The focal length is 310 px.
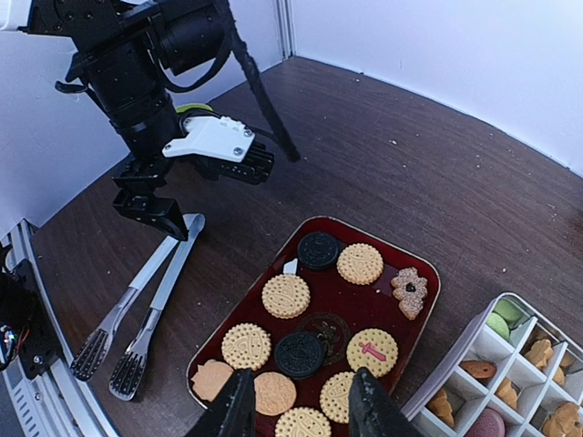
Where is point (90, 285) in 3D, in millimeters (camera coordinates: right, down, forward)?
(-269, 91, 336)

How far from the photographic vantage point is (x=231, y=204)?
40.1 cm

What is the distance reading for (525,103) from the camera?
0.421 metres

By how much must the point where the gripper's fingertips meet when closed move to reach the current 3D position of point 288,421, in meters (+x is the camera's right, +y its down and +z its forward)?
(-0.008, 0.122, 0.132)

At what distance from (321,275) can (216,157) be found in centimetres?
16.2

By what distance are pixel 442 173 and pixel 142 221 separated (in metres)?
0.389

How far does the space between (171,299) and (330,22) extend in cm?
63.5

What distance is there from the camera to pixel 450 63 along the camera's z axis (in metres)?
0.483

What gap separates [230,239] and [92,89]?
0.751 ft

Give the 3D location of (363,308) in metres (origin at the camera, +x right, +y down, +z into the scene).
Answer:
(0.068, 0.092, 0.296)

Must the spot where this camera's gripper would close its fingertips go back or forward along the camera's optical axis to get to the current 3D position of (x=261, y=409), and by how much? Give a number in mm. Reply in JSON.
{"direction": "forward", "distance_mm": 143}

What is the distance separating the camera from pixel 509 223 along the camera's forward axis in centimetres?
34.5

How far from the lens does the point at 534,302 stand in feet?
0.899

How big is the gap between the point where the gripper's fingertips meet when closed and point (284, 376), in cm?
18.4

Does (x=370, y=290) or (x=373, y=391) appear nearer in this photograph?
(x=373, y=391)

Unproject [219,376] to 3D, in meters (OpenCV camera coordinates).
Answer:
(-0.069, 0.146, 0.250)

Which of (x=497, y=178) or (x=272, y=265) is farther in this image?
(x=497, y=178)

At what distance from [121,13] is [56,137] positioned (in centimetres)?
37.6

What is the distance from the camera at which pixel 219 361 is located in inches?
10.30

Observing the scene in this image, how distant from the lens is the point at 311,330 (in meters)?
0.287

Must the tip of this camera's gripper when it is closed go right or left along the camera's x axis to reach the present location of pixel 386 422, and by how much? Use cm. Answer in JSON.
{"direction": "right", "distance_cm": 1.9}

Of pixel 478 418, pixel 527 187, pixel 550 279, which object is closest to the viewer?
pixel 478 418

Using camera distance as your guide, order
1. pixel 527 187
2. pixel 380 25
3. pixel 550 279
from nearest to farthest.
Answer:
pixel 550 279 → pixel 527 187 → pixel 380 25

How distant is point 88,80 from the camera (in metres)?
0.192

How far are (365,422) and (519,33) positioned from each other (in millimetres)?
571

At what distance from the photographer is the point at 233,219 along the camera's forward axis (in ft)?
1.262
